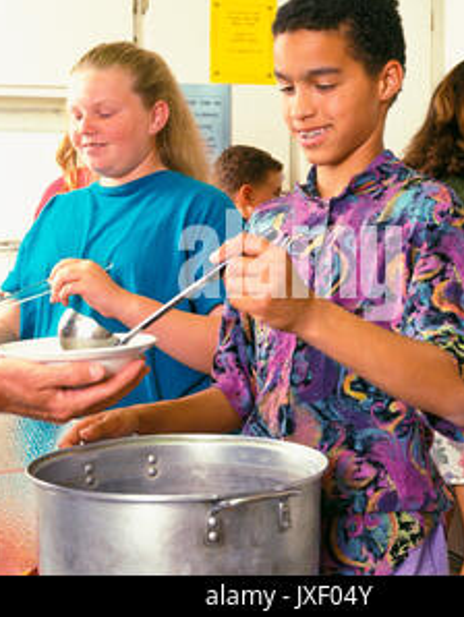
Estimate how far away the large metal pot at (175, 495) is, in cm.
71.6
